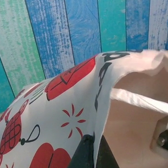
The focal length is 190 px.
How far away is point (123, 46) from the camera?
62.7 centimetres

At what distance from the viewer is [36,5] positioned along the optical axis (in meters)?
0.46

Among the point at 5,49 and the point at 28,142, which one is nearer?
the point at 28,142

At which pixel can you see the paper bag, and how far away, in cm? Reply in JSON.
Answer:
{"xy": [47, 122], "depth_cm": 13.0}

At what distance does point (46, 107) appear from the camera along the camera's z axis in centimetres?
13.5

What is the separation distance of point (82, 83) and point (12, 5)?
39.6 centimetres

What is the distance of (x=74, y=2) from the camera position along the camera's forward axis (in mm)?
493

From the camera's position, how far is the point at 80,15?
1.693 ft

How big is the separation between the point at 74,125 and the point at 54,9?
42.7 cm

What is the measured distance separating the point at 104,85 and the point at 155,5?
2.035ft

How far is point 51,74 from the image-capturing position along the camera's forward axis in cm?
55.8

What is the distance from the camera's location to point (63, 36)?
52.2 cm

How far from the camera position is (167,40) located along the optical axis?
0.70m

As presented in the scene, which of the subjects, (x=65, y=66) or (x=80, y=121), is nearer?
(x=80, y=121)

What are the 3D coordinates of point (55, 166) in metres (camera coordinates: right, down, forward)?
(-0.016, 0.049, 0.115)

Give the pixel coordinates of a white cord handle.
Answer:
[145, 102]

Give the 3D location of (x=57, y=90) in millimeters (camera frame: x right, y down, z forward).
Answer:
(-18, 4, 135)

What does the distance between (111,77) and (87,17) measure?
0.47 meters

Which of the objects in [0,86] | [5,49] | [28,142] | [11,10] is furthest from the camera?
[0,86]
